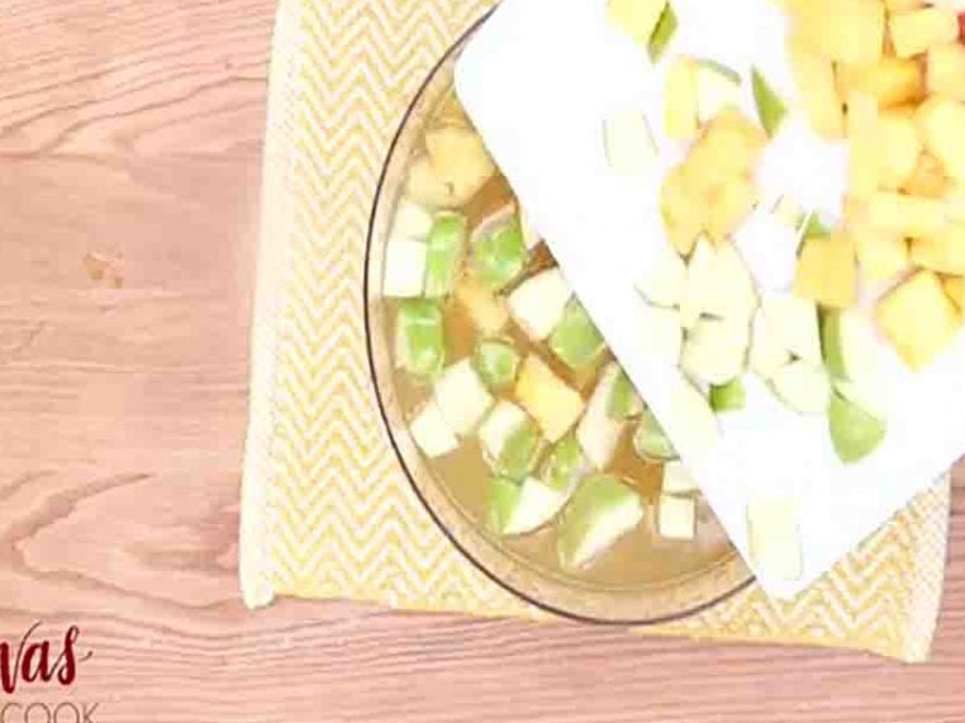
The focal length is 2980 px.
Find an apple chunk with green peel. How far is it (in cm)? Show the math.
Location: (597, 519)
Opposite edges: (560, 561), (624, 484)
Apparent span = √((624 − 560)² + (561 − 484)²) = 100 px
True span ≈ 3.4 cm
Distance from the camera = focal length × true span ÷ apparent span = 2980 × 3.4 ÷ 100 = 101.3 cm
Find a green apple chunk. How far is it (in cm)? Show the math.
Location: (600, 422)
Opposite edges: (595, 469), (608, 365)
Apparent span = √((608 − 595)² + (469 − 365)²) = 105 px
True span ≈ 3.6 cm
Distance from the camera = focal length × true span ÷ apparent span = 2980 × 3.6 ÷ 105 = 102.2 cm
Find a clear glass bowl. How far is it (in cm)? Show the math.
Location: (431, 485)
Opposite edges: (379, 184), (602, 619)
Apparent span = √((602 − 379)² + (619 − 184)²) = 489 px
True span ≈ 16.8 cm
Distance from the camera = focal length × true span ÷ apparent span = 2980 × 16.8 ÷ 489 = 102.4 cm
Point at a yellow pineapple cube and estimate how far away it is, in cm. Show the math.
Location: (918, 319)
Opposite edges: (917, 272), (922, 370)
Apparent span = √((922 − 917)² + (370 − 272)²) = 98 px
True span ≈ 3.1 cm
Distance from the camera = focal length × true span ÷ apparent span = 2980 × 3.1 ÷ 98 = 94.3 cm
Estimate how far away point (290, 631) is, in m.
1.070
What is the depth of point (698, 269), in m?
0.956
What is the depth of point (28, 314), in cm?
107.5
